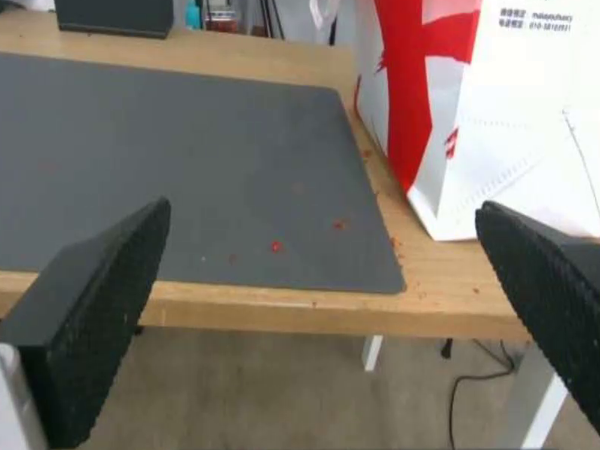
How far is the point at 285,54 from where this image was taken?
765 mm

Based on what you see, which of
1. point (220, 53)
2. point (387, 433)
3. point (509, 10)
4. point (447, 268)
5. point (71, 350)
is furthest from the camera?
point (387, 433)

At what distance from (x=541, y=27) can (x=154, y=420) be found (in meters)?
1.162

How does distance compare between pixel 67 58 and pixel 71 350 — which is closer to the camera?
pixel 71 350

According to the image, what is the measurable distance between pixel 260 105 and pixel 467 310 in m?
0.365

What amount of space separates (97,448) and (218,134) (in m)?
0.906

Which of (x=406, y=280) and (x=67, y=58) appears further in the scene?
(x=67, y=58)

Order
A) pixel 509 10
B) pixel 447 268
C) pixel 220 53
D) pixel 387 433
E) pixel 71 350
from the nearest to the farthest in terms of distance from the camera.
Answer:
pixel 71 350, pixel 509 10, pixel 447 268, pixel 220 53, pixel 387 433

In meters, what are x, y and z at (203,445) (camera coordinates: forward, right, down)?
(1.059, -0.279, 0.474)

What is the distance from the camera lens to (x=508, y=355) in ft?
4.877

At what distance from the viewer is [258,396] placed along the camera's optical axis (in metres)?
1.198

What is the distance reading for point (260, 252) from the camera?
0.313 metres

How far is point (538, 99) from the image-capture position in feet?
1.003

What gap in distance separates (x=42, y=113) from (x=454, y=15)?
45.9 centimetres

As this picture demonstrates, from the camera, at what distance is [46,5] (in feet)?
2.541

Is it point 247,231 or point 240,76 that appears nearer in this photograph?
point 247,231

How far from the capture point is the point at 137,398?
1136 millimetres

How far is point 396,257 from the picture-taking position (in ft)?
1.086

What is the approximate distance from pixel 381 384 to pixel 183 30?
104.7cm

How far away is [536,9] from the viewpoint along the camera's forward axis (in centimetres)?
27.9

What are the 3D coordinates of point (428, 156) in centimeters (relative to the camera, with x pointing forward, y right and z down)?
(34.1, 11.8, -4.8)

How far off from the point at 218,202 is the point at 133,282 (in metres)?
0.263

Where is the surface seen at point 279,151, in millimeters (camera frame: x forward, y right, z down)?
(446, -26, -67)
